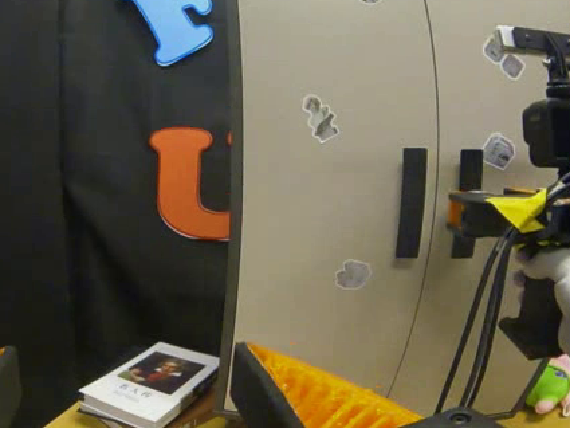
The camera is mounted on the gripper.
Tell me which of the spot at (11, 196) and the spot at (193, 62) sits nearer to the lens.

The spot at (11, 196).

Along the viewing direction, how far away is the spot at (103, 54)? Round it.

97 cm.

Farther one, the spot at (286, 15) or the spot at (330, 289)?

The spot at (330, 289).

